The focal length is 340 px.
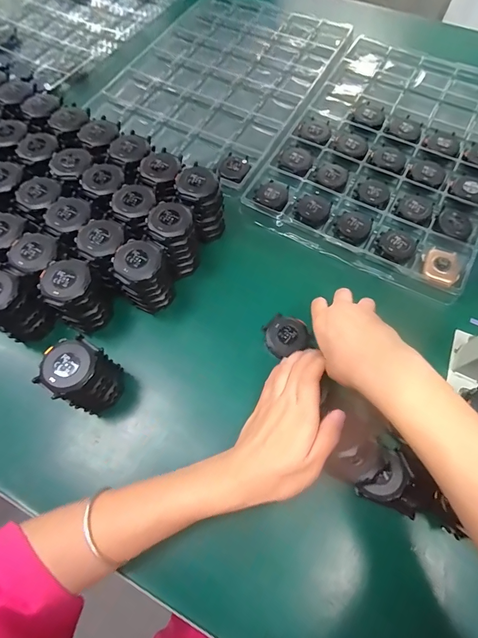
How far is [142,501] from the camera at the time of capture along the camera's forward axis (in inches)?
11.24

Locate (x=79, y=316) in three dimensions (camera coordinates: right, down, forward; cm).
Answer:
(-17.0, -0.2, 36.6)

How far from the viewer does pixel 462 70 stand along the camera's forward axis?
1.903 ft

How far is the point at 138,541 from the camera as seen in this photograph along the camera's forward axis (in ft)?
0.895

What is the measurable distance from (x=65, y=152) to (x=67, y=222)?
10.7 cm

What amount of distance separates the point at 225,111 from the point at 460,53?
1.665ft

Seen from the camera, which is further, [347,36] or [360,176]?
[347,36]

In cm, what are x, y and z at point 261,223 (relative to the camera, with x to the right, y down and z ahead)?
(3.0, -13.0, 46.9)

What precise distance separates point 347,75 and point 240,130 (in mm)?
240

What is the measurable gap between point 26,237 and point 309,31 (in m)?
0.639

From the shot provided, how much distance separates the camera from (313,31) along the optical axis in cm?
64.1

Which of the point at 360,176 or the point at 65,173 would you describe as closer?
the point at 65,173

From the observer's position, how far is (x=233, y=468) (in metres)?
0.297

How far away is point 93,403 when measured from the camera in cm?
33.7

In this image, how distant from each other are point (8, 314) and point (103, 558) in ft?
0.781

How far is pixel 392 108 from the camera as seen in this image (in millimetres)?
545

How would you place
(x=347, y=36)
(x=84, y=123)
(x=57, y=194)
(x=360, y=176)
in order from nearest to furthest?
(x=57, y=194), (x=84, y=123), (x=360, y=176), (x=347, y=36)

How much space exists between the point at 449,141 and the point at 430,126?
0.040 meters

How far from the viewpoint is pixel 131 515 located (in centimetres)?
27.6

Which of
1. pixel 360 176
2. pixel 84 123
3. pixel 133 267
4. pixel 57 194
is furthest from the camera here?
pixel 360 176

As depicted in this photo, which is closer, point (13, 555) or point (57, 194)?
point (13, 555)

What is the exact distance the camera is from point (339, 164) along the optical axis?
0.494 meters

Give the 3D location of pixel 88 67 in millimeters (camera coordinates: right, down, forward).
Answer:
(-265, -443, 605)
